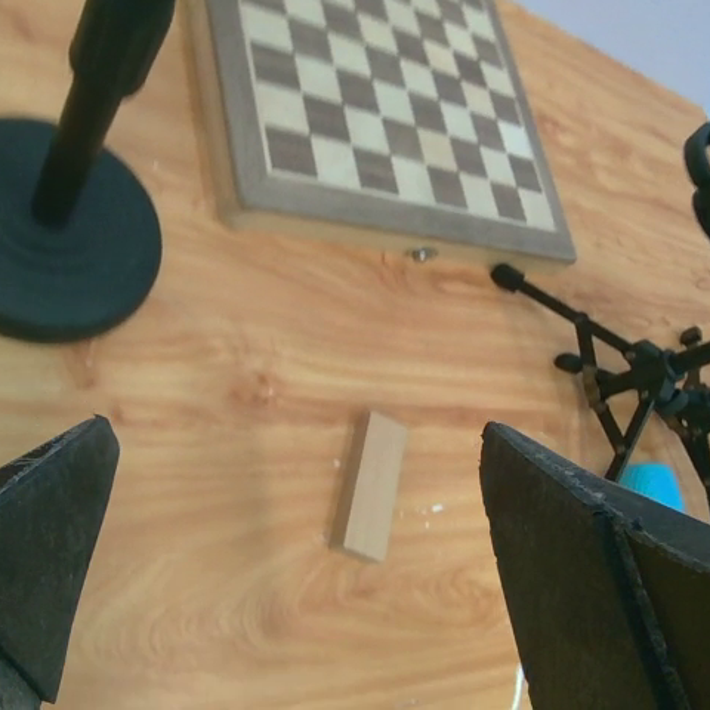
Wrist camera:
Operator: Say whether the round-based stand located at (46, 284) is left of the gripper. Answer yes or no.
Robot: Yes
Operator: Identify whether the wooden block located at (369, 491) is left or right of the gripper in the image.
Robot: Right
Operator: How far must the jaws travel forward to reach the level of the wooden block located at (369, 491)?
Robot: 73 millimetres
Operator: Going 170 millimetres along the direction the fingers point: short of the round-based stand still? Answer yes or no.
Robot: No
